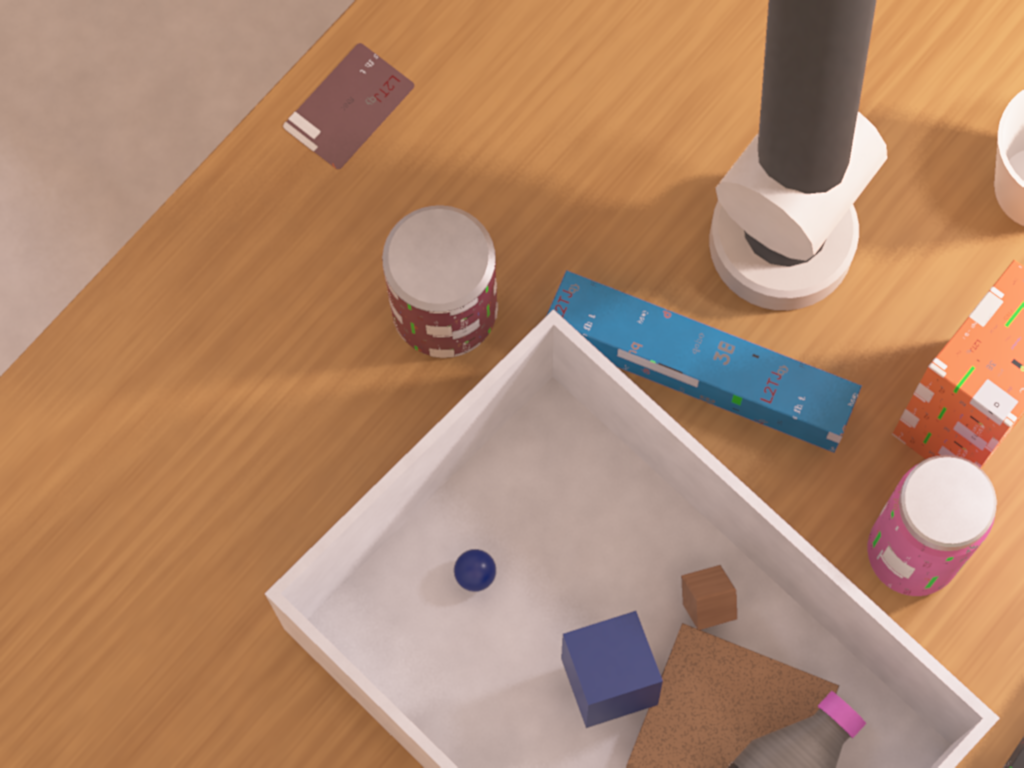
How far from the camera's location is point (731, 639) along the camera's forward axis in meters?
1.584

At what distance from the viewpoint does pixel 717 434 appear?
1.628 metres

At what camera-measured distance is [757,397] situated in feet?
5.216

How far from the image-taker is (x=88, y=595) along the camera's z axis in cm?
160.0

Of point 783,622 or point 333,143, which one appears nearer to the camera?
point 783,622

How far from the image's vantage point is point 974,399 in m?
1.467

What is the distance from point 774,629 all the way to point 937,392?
0.669 feet

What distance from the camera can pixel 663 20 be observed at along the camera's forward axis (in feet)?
5.635

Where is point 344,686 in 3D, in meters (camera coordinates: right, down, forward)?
(-0.111, 0.200, 1.564)

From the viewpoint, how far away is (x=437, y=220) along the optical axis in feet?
5.111

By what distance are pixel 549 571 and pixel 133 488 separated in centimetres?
29.1

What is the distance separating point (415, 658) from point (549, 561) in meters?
0.112

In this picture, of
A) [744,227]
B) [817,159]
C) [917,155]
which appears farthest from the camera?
[917,155]

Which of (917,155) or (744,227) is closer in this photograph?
(744,227)

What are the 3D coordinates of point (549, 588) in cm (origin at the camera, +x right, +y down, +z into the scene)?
(2.5, 13.8, 159.5)

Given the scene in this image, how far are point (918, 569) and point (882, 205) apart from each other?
0.293m

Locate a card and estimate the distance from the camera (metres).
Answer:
[349, 106], 1.700 metres

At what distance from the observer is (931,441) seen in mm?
1583

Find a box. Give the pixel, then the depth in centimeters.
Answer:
[973,381], 147.0 centimeters
